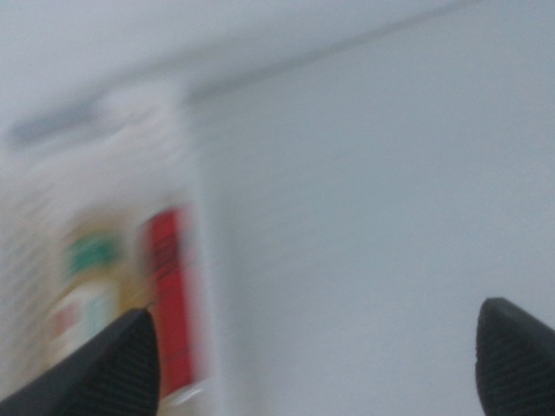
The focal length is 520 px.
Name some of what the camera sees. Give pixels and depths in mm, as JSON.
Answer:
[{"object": "tea bottle", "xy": [86, 294], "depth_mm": 436}, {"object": "red can", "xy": [169, 294], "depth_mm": 415}]

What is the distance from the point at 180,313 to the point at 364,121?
9.78 inches

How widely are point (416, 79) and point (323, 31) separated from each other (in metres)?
0.103

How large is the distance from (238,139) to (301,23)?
0.126 metres

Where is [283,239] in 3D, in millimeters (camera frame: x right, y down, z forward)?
(6, 29, 474)

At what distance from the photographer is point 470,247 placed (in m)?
0.434

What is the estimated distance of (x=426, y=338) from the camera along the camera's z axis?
41.3 centimetres

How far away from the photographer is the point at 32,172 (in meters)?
0.434

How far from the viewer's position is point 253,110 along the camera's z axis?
1.759 feet

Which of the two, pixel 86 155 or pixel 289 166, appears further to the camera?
pixel 289 166

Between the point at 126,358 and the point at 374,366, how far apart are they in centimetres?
34.5

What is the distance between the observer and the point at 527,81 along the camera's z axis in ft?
1.582

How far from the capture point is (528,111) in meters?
0.471

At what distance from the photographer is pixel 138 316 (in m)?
0.110

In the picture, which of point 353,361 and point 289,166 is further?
point 289,166

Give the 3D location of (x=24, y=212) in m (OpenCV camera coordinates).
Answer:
(-0.215, 0.004, 0.460)

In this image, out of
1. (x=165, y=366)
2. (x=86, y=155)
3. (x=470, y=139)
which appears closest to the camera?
(x=165, y=366)

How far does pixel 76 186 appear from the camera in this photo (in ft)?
1.515
